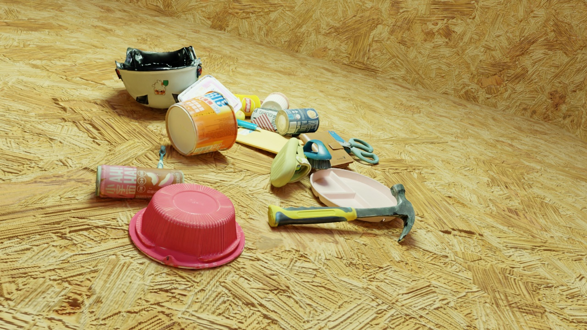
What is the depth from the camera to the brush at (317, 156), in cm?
106.3
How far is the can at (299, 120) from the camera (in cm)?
123.8
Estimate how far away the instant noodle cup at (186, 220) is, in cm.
70.1
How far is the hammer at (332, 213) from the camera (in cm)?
85.3
